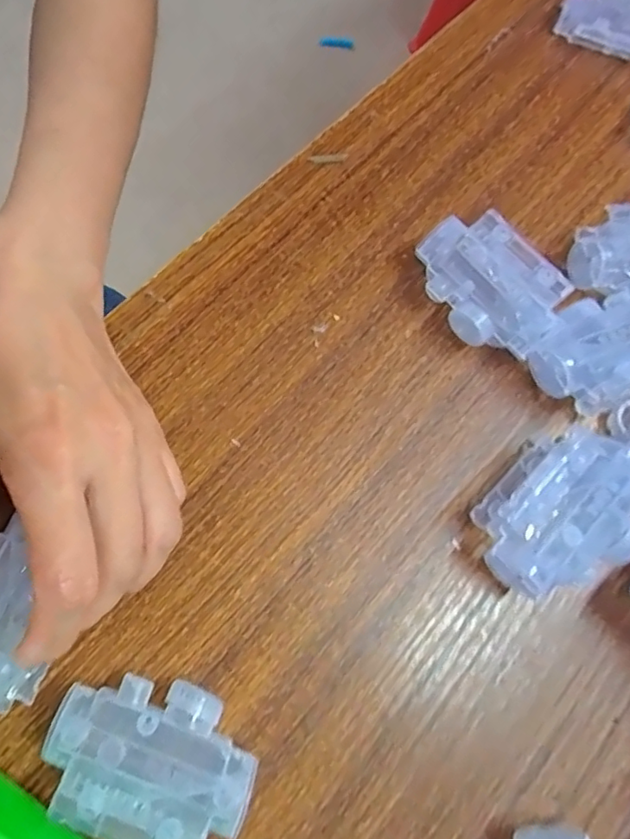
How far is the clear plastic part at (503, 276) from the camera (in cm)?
25.2
